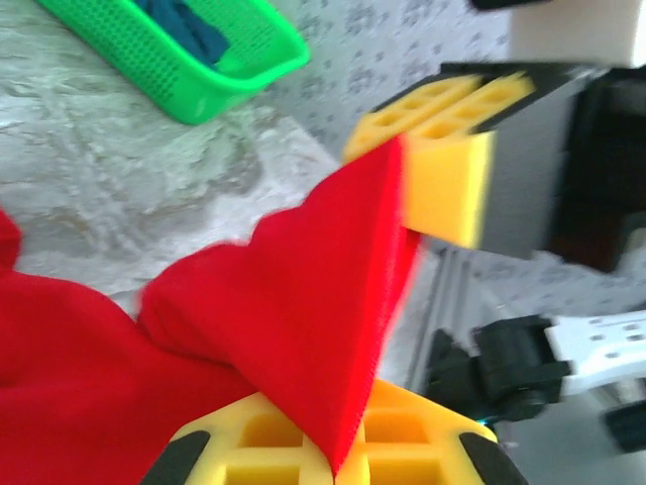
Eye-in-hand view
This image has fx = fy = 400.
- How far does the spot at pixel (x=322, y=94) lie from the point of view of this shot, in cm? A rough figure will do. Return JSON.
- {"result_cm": 67}
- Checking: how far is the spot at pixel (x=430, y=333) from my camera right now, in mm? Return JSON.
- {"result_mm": 530}
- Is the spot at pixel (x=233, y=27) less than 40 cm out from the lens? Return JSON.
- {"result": false}
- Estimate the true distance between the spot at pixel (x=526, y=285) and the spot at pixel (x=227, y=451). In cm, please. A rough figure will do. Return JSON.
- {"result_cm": 74}
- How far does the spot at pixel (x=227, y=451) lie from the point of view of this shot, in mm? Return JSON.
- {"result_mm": 59}
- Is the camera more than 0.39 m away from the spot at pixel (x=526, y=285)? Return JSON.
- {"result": true}
